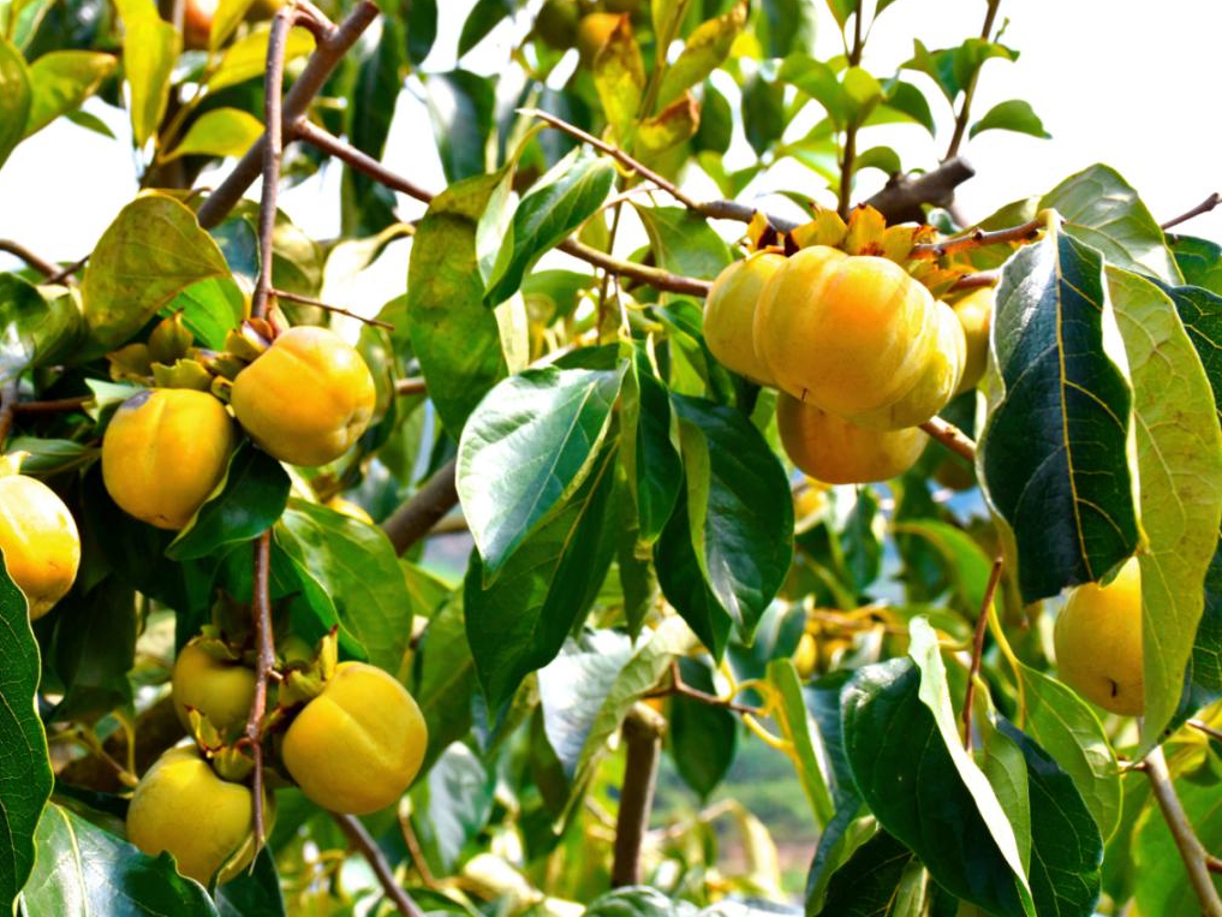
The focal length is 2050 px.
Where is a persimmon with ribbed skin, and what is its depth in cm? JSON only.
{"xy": [845, 331], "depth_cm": 79.5}
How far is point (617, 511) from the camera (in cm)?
95.1
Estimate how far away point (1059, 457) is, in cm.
73.6
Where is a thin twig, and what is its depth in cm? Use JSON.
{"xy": [979, 644], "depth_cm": 88.9}
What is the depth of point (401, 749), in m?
0.870
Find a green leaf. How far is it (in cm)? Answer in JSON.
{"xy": [1057, 421], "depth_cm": 73.8}
